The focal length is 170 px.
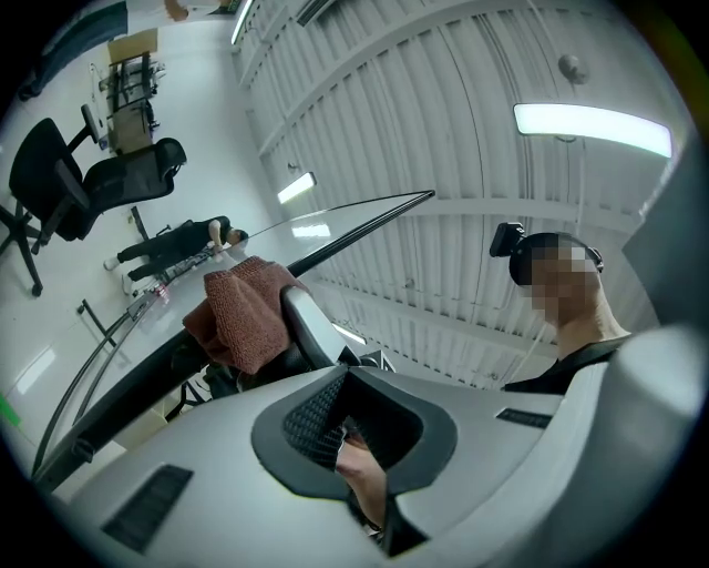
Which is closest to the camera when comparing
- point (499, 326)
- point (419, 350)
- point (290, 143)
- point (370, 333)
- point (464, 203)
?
point (464, 203)

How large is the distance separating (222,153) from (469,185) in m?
3.954

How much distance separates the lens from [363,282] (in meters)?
2.982

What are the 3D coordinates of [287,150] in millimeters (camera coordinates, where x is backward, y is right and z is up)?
(-2415, -1112, 2333)

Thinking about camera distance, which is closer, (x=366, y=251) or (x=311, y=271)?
(x=366, y=251)

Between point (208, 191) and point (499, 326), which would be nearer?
point (499, 326)

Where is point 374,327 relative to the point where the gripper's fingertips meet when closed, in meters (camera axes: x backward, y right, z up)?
(-3.499, 0.537, -0.966)

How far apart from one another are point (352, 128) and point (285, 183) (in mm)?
2059

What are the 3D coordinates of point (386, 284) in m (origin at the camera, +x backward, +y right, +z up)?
(-2.603, 0.563, -0.042)

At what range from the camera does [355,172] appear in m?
1.855

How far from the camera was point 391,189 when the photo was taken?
5.494ft

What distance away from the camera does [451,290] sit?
1.823 m

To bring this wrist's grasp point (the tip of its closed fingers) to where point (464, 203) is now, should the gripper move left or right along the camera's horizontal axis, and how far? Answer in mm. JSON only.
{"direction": "right", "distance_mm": 975}

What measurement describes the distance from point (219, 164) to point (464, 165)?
381.2 centimetres

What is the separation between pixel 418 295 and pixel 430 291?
228 mm

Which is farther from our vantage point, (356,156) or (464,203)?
(356,156)

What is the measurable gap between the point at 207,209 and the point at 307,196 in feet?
6.172

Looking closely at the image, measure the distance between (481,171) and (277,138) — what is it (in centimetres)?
309.2

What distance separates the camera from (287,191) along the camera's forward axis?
2344mm

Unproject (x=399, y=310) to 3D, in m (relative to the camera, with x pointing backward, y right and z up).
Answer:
(-2.543, 0.767, -0.442)

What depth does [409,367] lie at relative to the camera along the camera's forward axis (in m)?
3.261

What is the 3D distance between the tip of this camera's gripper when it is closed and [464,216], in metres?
1.726

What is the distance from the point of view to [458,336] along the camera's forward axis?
208.4 centimetres

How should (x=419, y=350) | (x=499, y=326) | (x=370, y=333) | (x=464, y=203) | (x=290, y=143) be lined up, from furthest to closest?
(x=370, y=333)
(x=419, y=350)
(x=290, y=143)
(x=499, y=326)
(x=464, y=203)

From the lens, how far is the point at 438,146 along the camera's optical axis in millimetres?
1122

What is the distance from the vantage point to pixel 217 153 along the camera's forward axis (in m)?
2.171

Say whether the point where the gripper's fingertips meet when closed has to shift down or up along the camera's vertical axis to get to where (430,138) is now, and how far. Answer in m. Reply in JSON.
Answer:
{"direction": "up", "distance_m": 1.315}
